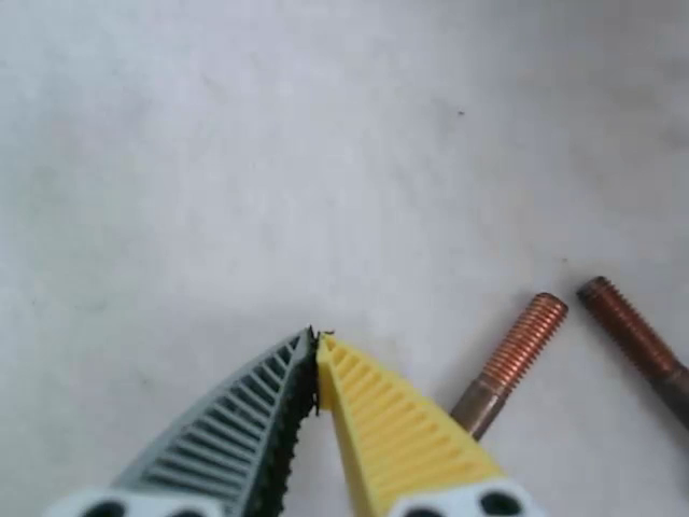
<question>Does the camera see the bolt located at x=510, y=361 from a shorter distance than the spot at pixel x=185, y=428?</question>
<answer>no</answer>
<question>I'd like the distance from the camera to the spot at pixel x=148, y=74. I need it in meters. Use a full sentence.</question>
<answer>The spot at pixel x=148, y=74 sits 0.182 meters from the camera.</answer>
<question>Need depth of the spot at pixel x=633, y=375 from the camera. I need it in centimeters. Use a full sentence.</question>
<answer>The z-distance from the camera to the spot at pixel x=633, y=375 is 14.6 centimeters.</answer>
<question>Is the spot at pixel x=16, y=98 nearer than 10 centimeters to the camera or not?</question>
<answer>no</answer>
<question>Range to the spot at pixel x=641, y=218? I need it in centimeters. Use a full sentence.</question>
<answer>The z-distance from the camera to the spot at pixel x=641, y=218 is 14.9 centimeters.</answer>
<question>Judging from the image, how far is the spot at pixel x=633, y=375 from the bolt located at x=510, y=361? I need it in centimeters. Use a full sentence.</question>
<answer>The bolt located at x=510, y=361 lies at a distance from the spot at pixel x=633, y=375 of about 3.7 centimeters.</answer>
